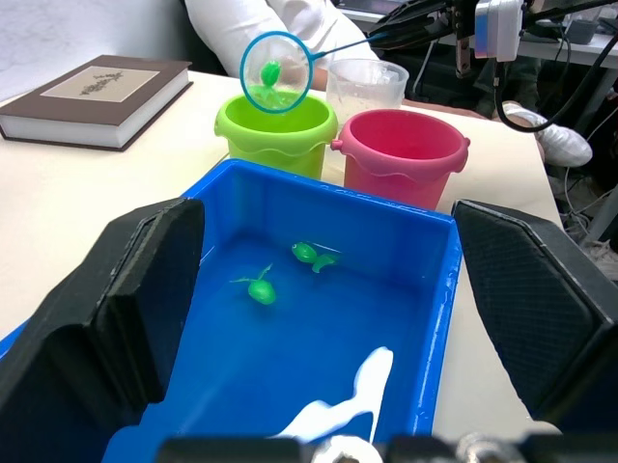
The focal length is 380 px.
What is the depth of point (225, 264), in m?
0.306
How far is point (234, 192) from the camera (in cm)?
30.7
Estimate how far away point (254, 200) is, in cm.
30.9
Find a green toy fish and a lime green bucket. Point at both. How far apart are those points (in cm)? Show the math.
Green toy fish: pixel (303, 251), depth ≈ 30.5 cm
Lime green bucket: pixel (288, 142), depth ≈ 31.7 cm
Difference across the image ≈ 9.1 cm
Depth difference = 31.7 − 30.5 = 1.2 cm
Total distance = √(difference across the image² + depth difference²) = √(9.1² + 1.2²) = 9.2 cm
